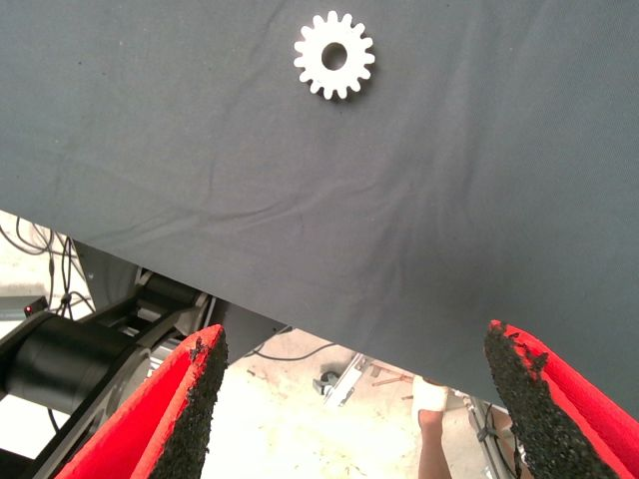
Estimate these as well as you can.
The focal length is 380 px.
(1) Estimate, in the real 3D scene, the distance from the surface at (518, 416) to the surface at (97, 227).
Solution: 0.336 meters
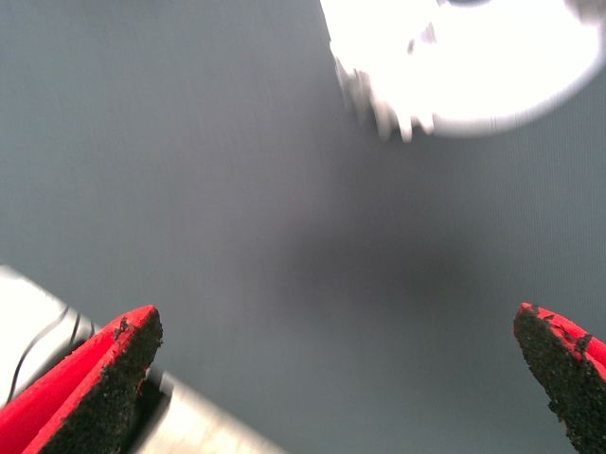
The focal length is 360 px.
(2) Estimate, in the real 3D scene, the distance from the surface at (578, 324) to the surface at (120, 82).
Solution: 0.301 meters
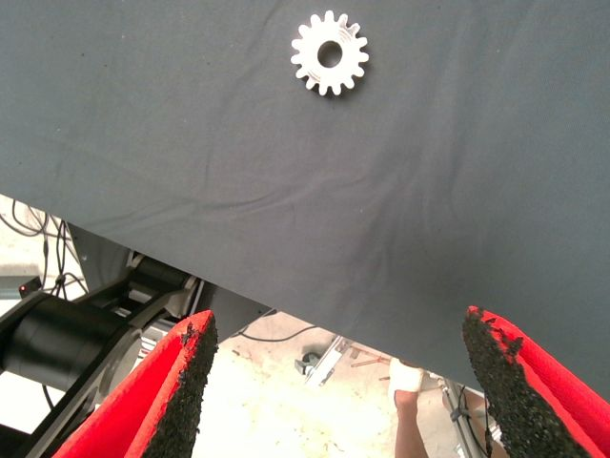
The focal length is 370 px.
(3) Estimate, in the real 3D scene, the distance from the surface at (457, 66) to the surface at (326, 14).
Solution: 0.101 meters
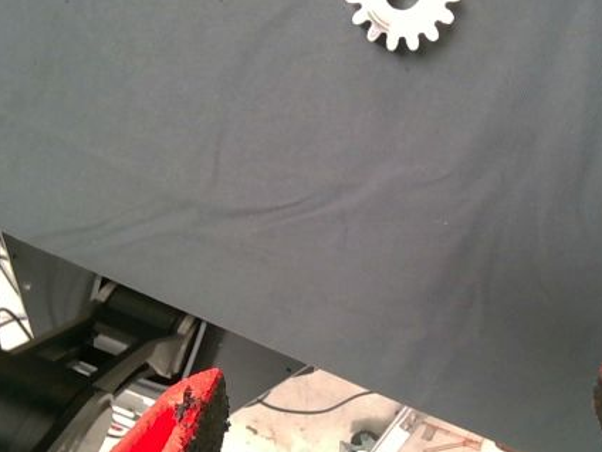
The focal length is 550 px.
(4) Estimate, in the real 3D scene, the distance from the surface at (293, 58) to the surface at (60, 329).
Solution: 0.645 meters
